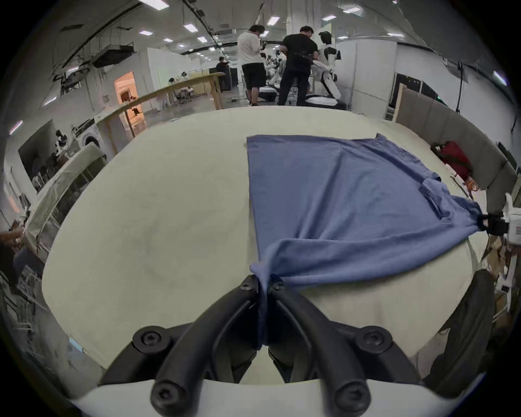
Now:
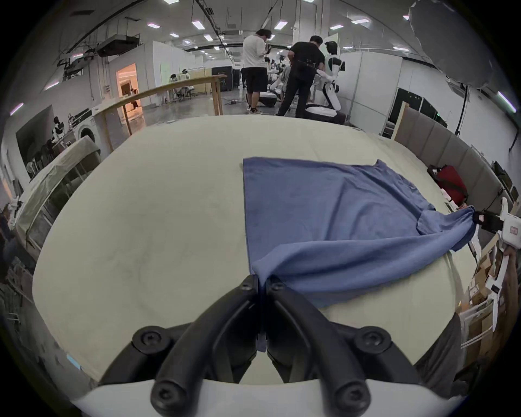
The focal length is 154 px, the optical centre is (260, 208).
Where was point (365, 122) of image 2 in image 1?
[366, 109]
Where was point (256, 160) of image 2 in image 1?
[259, 138]
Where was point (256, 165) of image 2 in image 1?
[259, 142]
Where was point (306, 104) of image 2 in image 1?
[306, 96]
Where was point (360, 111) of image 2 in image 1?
[361, 99]
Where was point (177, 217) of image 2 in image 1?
[185, 190]
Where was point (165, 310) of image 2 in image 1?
[170, 273]
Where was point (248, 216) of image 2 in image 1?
[254, 183]
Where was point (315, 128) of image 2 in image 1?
[314, 113]
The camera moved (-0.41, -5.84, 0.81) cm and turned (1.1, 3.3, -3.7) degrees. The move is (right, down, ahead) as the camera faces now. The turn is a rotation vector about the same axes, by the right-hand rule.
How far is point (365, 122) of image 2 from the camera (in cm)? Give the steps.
In image 1: (366, 109)
Lens distortion: too large to triangulate
Depth by eye ≈ 224.6 cm
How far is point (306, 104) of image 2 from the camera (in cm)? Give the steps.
In image 1: (306, 96)
Lens distortion: too large to triangulate
Depth by eye ≈ 211.5 cm
